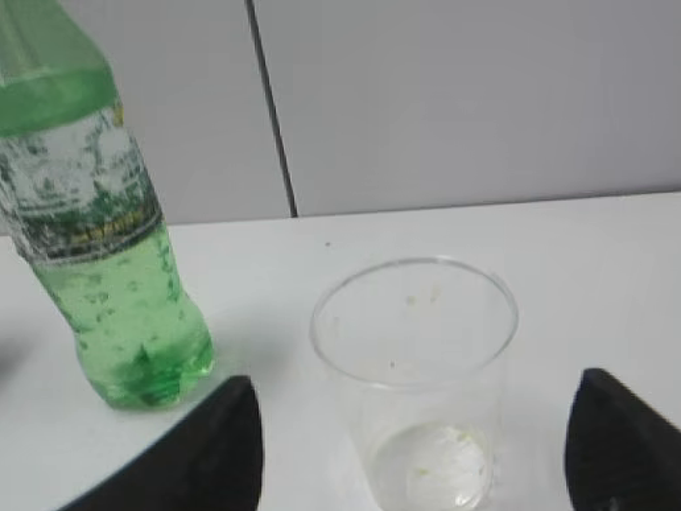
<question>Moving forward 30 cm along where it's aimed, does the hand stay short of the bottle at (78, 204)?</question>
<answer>Nope.</answer>
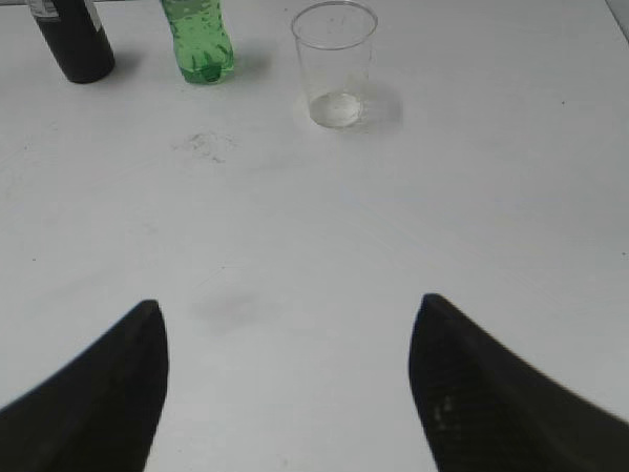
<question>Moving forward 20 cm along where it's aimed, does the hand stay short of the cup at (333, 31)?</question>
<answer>Yep.</answer>
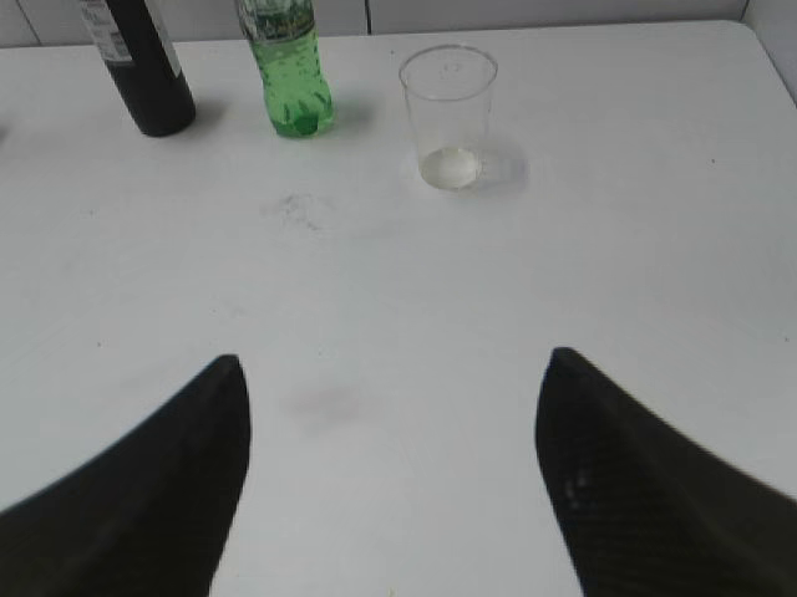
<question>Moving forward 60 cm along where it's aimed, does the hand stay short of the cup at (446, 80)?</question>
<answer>Nope.</answer>
